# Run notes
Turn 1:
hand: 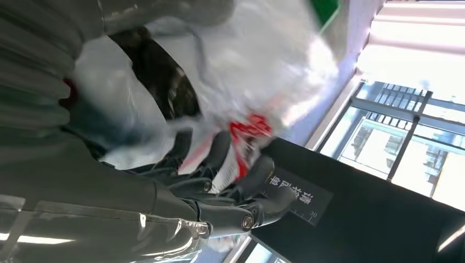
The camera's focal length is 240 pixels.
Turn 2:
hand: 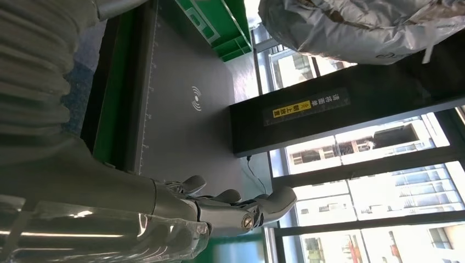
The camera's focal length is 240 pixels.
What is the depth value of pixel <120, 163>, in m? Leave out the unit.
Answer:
0.296
